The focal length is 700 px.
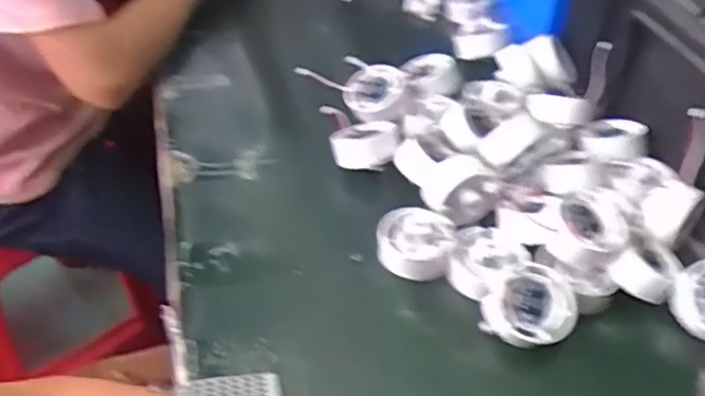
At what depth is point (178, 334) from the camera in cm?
48.5

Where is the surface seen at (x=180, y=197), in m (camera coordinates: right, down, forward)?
(-0.141, 0.000, 0.570)

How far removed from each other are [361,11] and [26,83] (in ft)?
1.393

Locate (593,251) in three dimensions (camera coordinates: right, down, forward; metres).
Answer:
(0.169, 0.038, 0.491)

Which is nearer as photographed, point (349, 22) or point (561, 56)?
point (561, 56)

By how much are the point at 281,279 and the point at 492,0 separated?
0.486 m

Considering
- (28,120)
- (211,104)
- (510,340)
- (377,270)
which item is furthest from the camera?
(28,120)

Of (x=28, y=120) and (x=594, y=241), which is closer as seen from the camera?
(x=594, y=241)

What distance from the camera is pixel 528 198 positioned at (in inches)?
22.59

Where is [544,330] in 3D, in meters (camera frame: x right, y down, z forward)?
(0.129, 0.089, 0.468)

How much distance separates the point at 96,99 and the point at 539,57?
44.9 cm

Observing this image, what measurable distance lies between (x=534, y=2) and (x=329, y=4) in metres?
0.274

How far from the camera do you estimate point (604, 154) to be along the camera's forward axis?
2.010 ft

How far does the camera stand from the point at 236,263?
533 millimetres

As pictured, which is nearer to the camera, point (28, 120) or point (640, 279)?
point (640, 279)

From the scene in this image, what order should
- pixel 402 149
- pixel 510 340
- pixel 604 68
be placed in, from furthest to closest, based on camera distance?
pixel 604 68 > pixel 402 149 > pixel 510 340

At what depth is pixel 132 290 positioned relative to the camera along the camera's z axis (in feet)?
3.487

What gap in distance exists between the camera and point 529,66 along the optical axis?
0.700 m

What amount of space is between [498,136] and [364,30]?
40.4cm

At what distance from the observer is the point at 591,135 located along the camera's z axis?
2.076 ft

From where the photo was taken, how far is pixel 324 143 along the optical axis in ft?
2.079

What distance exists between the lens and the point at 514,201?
1.880 ft

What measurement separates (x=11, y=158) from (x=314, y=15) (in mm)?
424
